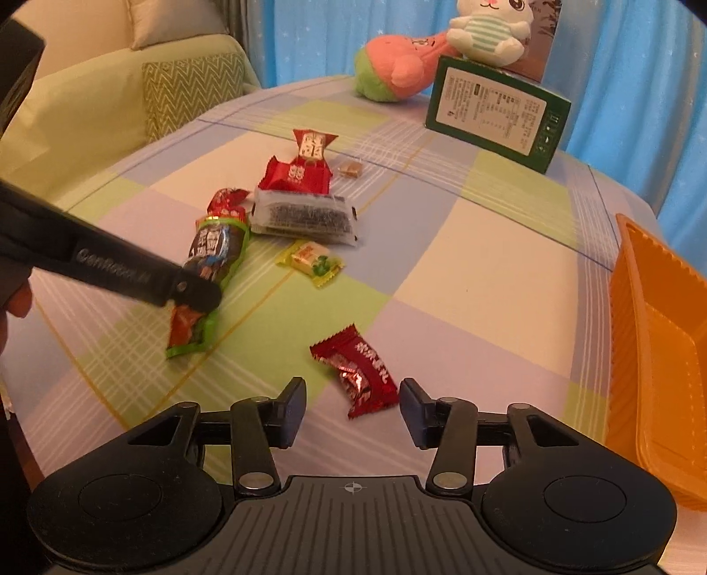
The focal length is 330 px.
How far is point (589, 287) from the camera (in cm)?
26.5
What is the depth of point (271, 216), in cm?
23.0
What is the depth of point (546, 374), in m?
0.201
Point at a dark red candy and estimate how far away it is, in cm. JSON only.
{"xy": [360, 376], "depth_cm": 18.1}
